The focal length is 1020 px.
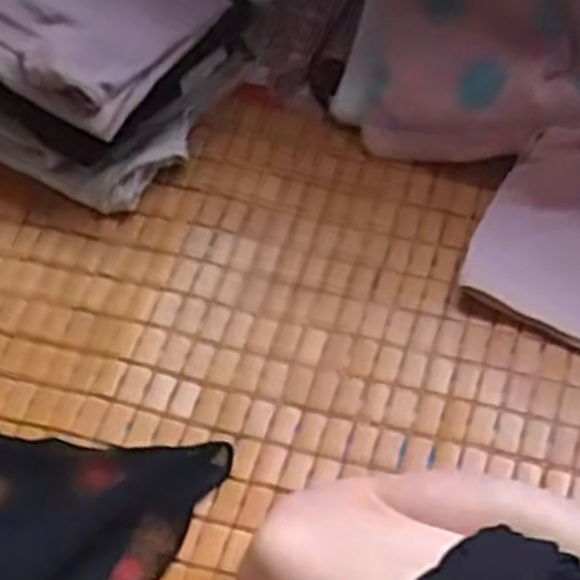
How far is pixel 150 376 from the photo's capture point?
803 mm

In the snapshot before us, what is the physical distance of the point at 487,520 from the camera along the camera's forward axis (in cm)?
60.6

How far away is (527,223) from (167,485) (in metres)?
0.353

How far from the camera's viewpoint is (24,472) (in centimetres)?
75.0

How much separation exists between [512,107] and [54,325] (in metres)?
0.419

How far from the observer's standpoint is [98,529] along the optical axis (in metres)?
0.734

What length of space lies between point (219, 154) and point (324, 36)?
15.7 cm

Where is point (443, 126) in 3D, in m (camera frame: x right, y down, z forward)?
(0.131, -0.139, 0.877)

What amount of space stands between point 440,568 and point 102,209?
0.470 meters

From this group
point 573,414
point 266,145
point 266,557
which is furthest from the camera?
point 266,145

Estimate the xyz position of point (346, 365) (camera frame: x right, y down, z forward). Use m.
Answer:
(0.045, 0.059, 0.798)

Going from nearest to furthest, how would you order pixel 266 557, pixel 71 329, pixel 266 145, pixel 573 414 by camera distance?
pixel 266 557, pixel 573 414, pixel 71 329, pixel 266 145

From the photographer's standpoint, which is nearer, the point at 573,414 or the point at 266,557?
the point at 266,557

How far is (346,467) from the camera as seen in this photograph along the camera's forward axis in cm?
73.7

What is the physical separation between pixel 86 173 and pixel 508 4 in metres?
0.386

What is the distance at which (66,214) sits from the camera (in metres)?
0.897

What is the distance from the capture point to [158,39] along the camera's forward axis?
957 mm

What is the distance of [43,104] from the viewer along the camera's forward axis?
844 millimetres

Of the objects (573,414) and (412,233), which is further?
(412,233)

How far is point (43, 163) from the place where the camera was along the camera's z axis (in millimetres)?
899

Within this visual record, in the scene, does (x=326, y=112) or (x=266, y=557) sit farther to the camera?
(x=326, y=112)

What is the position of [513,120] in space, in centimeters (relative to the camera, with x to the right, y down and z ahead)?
(18.7, -14.1, 85.5)

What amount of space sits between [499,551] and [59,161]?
51.7 cm
